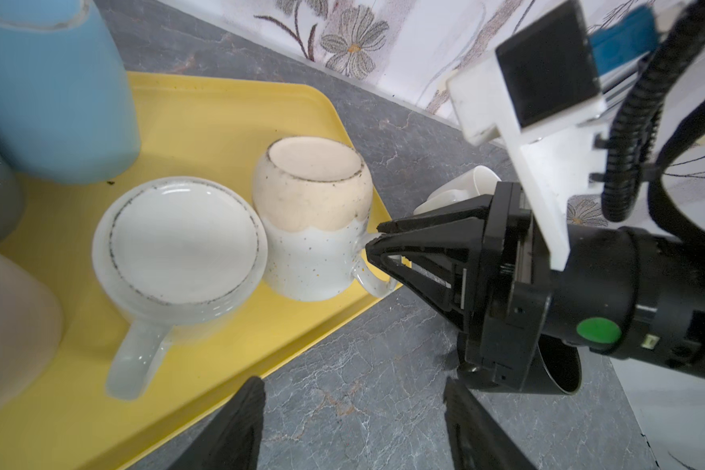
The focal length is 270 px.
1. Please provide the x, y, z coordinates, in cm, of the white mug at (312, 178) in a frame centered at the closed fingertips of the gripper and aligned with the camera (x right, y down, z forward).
(-2.6, -8.4, 6.8)
